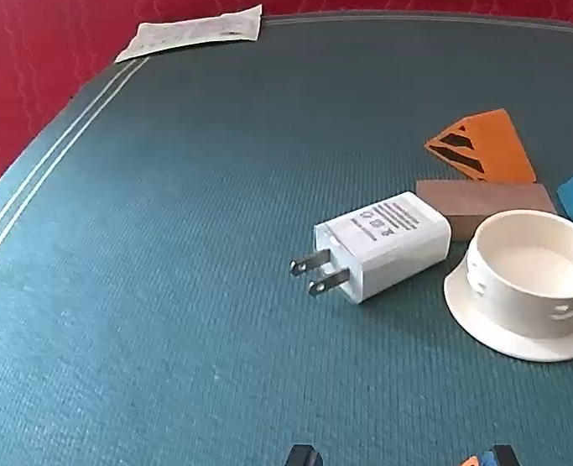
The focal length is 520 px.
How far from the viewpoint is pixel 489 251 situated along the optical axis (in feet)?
0.569

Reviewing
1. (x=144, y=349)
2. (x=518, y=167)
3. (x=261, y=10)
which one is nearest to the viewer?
(x=144, y=349)

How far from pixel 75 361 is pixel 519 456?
15.9 cm

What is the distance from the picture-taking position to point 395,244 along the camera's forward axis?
179mm

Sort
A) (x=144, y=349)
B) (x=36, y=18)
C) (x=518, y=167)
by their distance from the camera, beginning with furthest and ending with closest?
(x=36, y=18) → (x=518, y=167) → (x=144, y=349)

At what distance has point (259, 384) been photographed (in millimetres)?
162

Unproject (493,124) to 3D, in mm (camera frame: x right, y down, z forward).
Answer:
(100, -57, 240)

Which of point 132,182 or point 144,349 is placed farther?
point 132,182

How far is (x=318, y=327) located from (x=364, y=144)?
138 mm

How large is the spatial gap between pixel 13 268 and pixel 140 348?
104 mm

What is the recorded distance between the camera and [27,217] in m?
0.273

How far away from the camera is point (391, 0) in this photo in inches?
21.88

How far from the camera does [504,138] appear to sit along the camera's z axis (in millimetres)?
241

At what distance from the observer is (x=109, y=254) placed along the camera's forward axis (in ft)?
0.760

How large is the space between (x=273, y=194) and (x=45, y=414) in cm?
14.5

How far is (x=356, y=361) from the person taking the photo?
6.47 inches

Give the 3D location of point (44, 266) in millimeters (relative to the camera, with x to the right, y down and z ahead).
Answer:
(-119, 11, 233)

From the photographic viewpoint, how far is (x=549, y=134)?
0.939 feet

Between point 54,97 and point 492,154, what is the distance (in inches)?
24.14

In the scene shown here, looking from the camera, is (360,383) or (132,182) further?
(132,182)

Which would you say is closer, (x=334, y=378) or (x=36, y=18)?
(x=334, y=378)

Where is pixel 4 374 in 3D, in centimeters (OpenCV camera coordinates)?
(-11.6, 4.9, 18.1)

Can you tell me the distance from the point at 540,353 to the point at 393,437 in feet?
0.194
